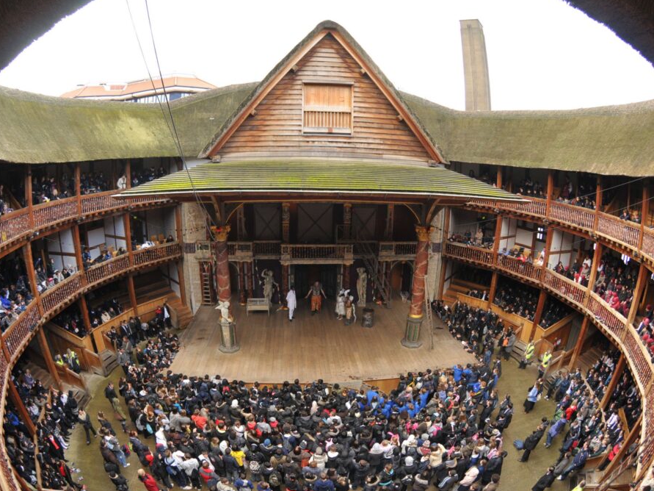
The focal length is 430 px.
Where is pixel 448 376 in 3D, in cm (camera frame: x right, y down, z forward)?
(471, 511, 1686)

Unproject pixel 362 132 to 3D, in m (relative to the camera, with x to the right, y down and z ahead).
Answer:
(1.59, -5.14, 19.53)

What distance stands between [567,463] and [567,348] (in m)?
10.1

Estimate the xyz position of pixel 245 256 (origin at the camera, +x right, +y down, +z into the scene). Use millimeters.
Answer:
(-4257, 549, 22109)

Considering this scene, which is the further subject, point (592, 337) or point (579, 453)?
point (592, 337)

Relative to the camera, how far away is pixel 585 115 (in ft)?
65.5

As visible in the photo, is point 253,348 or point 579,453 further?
point 253,348

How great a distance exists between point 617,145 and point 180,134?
20.8 m

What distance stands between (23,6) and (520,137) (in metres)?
22.0

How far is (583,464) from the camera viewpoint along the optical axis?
41.3 feet

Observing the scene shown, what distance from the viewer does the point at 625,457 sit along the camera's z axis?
39.5 feet

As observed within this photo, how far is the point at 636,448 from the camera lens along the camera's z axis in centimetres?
1038

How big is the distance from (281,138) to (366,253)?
24.9 feet

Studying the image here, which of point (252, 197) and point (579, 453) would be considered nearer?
point (579, 453)

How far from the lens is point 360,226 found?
78.6 feet

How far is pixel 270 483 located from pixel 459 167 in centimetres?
2055

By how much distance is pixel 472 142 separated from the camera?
23630 mm

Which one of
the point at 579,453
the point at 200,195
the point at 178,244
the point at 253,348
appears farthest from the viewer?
the point at 178,244

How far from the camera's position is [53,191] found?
720 inches

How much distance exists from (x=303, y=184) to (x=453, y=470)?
1012cm

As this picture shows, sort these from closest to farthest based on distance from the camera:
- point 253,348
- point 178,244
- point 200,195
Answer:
1. point 200,195
2. point 253,348
3. point 178,244

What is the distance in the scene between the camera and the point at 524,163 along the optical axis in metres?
21.0

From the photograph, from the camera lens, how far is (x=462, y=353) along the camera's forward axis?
63.2ft
